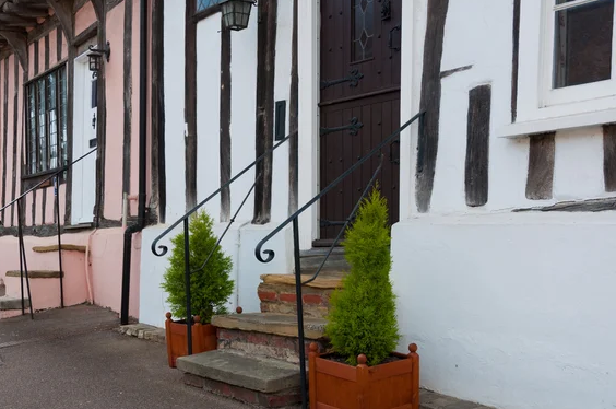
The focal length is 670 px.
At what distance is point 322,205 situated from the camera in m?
5.13

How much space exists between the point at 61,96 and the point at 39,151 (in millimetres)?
1073

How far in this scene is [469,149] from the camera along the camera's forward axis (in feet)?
12.2

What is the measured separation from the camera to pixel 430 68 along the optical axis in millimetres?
3943

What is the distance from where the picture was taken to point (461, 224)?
362cm

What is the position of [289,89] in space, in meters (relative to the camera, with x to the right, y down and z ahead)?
(-0.14, -0.90, 5.18)

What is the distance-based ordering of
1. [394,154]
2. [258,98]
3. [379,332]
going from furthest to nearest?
[258,98]
[394,154]
[379,332]

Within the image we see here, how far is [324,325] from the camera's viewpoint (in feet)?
12.6

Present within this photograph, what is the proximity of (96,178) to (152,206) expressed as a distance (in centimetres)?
160

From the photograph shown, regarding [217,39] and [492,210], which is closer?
[492,210]

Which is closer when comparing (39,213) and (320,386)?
(320,386)

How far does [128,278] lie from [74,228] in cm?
208

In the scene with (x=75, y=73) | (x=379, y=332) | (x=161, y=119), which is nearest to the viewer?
(x=379, y=332)

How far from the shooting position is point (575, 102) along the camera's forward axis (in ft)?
10.7

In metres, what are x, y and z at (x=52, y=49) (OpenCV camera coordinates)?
(-3.70, -2.24, 9.67)

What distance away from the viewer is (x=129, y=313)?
273 inches

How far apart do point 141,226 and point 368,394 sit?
4.14 m

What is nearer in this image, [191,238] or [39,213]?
[191,238]

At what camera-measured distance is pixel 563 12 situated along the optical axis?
133 inches

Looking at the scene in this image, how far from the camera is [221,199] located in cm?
591

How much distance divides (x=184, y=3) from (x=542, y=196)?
4.28 meters

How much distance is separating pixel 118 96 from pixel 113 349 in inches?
125

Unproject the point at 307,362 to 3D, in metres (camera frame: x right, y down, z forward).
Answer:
(0.00, 0.92, 3.88)
